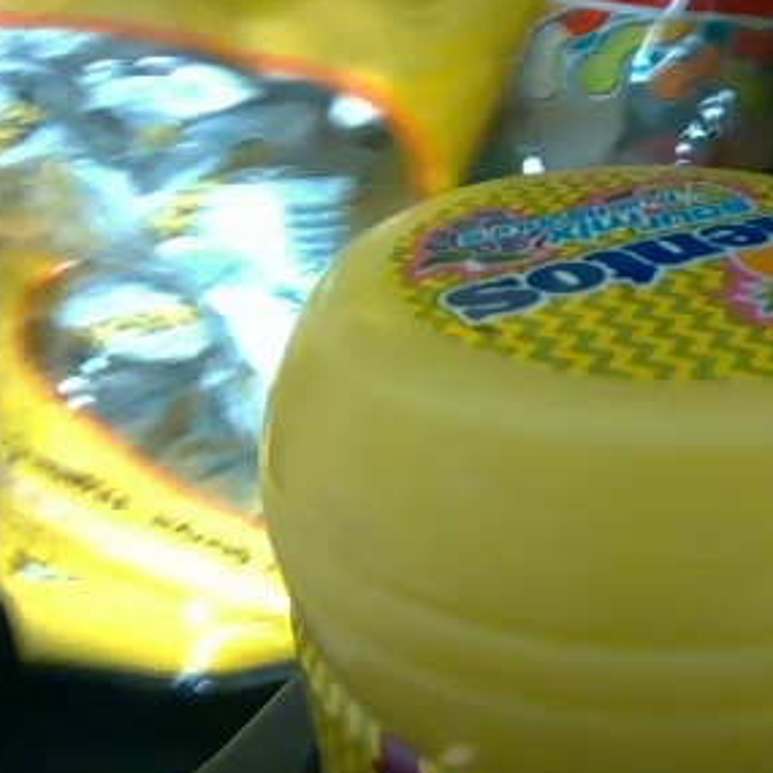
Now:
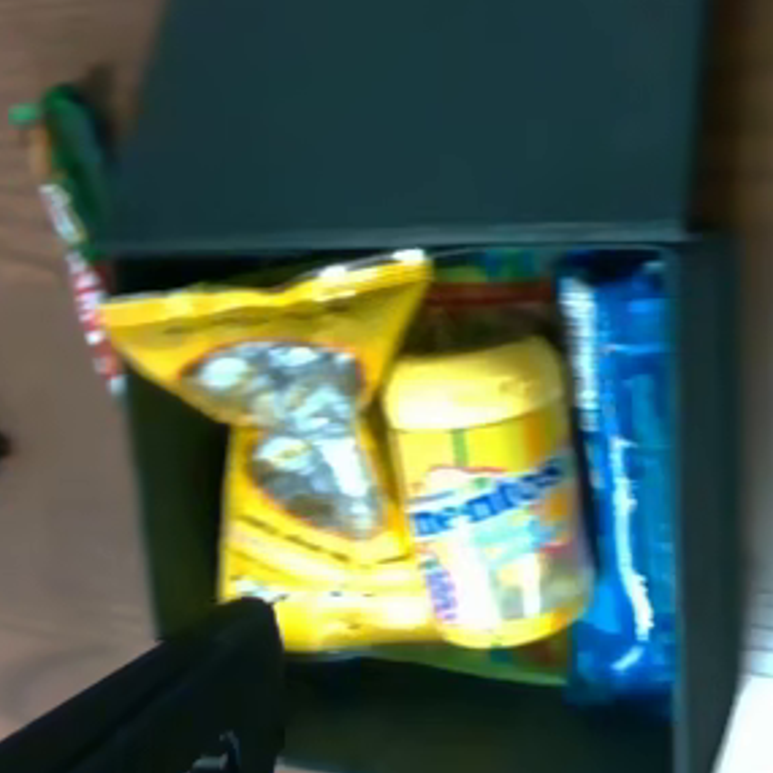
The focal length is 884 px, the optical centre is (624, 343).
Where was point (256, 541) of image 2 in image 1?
[73, 512]
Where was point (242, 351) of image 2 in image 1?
out of view
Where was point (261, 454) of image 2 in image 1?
[64, 315]
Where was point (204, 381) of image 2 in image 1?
out of view
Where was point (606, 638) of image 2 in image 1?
out of view
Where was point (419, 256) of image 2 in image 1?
out of view
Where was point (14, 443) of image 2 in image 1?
out of view
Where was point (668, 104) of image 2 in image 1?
out of view
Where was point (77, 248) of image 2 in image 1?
out of view
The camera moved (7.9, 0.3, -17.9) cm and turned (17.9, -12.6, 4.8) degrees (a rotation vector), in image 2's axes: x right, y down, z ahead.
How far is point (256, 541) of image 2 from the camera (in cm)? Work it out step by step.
Match in image 1: (73, 512)
Lens distortion: small
With the camera's turn undone = (73, 512) rotated by (-17.9, 12.6, -4.8) degrees = (295, 831)
Shift in y = 831 - 541 = 290 px
Pixels from centre = 831 - 343 = 488 px
Depth = (focal length * move down - pixels from centre * move ahead) / shift = (884 * 0.3 - 488 * (-17.9)) / 290 = (265.2 - (-8735.2)) / 290 = 9000.4 / 290 = 31.0 cm
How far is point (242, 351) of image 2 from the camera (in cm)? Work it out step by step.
Match in image 1: out of view, so can't triangulate
Depth ≈ 28.5 cm
